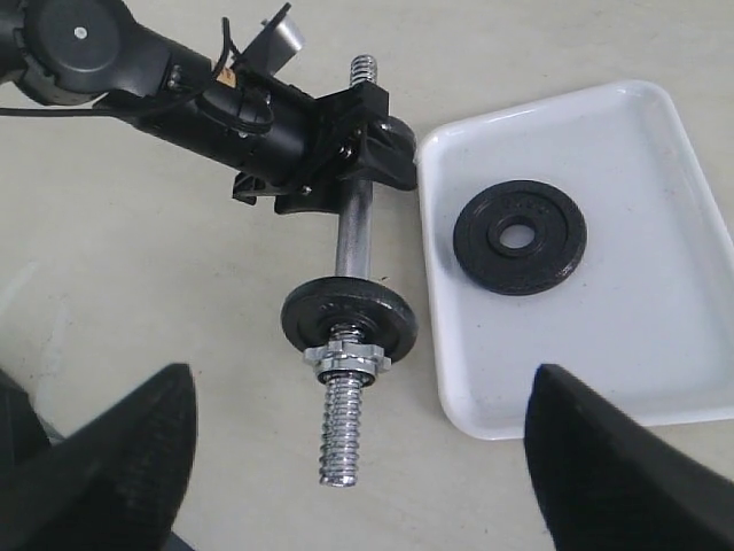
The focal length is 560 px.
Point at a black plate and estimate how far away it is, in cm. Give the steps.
Location: (518, 239)
Opposite edges: (454, 237), (586, 237)
Apparent size = 586 - 454 = 132 px
Physical size ≈ 9.1 cm
Depth = focal length × physical size / apparent size = 560 × 9.1 / 132 = 38.6 cm
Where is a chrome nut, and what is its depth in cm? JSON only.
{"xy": [345, 358], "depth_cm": 28.5}
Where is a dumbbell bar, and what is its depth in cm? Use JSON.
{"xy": [354, 237], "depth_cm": 34.0}
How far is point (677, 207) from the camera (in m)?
0.40
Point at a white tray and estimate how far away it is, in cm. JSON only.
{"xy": [677, 379], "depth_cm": 34.4}
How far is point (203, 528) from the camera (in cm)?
39.0
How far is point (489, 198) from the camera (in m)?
0.43
